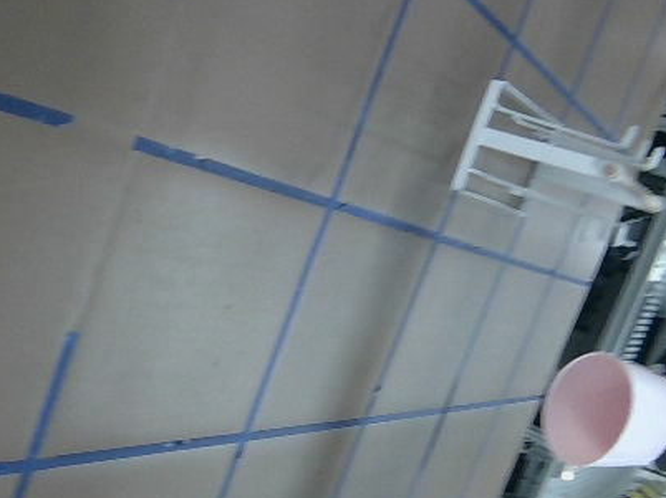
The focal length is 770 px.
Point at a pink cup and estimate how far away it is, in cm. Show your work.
Position in the image: (612, 414)
Endpoints: (622, 361), (622, 465)
Apparent span = 465 − 361 = 104 px
True span ≈ 6.9 cm
Depth = focal length × true span ÷ apparent span = 770 × 6.9 ÷ 104 = 51.1 cm
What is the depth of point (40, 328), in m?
0.515
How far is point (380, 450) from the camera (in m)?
1.011
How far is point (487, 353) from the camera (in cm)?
119.6
